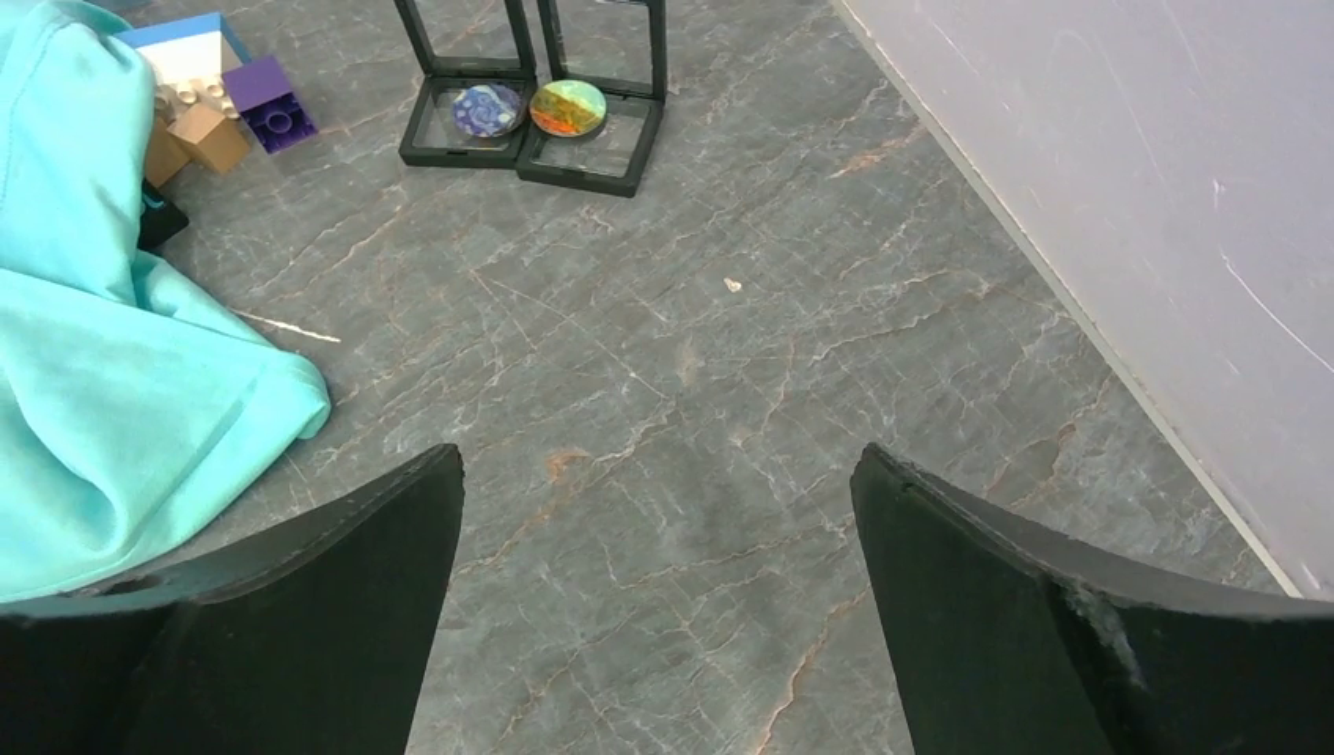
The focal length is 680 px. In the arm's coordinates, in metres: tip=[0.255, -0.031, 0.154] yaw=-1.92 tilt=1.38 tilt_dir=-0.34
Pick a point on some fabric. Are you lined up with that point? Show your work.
Fabric: at (154, 405)
Where the gripper would land, going straight down: (675, 589)
Offset right in the picture ≈ -0.231 m
Offset up in the picture ≈ 0.077 m
Picture right, in the arm's axes = (cos(yaw), sin(yaw)) = (cos(-1.92), sin(-1.92)) = (-0.342, -0.940)
Picture up, in the arm's axes = (-sin(yaw), cos(yaw)) = (0.940, -0.342)
Move = offset right × picture right + offset up × picture up = -0.231 × (-0.342, -0.940) + 0.077 × (0.940, -0.342) = (0.151, 0.191) m
Target = tip + move = (0.255, -0.031) + (0.151, 0.191) = (0.406, 0.160) m
Distance to move = √(0.151² + 0.191²) = 0.243 m
Lined up (within 0.02 m)? 0.243 ≥ 0.02, so no
